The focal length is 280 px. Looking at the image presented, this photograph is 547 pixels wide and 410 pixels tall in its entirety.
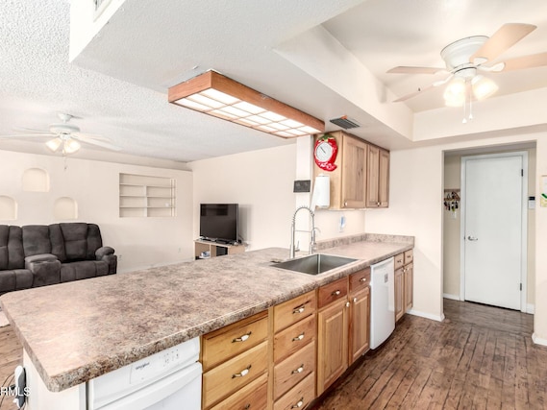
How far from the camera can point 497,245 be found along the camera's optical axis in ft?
12.5

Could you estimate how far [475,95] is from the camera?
1.97m

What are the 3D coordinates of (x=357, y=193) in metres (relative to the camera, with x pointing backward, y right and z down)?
(-3.00, 0.88, -0.12)

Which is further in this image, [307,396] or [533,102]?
[533,102]

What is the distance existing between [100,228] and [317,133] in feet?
14.4

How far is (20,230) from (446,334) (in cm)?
582

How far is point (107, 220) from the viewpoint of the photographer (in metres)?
5.19

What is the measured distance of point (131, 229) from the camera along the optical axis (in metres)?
5.49

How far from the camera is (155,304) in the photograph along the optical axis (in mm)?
1322

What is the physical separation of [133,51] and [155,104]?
138 centimetres

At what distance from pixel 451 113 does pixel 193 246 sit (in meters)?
5.37

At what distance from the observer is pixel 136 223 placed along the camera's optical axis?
555 centimetres

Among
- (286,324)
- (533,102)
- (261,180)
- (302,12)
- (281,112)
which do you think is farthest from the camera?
(261,180)

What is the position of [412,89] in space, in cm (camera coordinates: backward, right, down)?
(-259, 126, -104)

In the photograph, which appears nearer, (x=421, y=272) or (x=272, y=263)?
(x=272, y=263)

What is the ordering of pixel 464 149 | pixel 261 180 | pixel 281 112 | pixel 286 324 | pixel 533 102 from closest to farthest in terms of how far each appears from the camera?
1. pixel 286 324
2. pixel 281 112
3. pixel 533 102
4. pixel 464 149
5. pixel 261 180

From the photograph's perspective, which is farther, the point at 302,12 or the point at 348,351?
the point at 348,351

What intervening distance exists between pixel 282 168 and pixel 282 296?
3.25 meters

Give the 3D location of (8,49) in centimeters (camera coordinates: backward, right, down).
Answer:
(-174, -164, -96)

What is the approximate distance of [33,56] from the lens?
71.5 inches

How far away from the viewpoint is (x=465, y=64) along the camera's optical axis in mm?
1820

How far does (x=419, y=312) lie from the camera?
11.5 ft

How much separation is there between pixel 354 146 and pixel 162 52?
6.88 feet
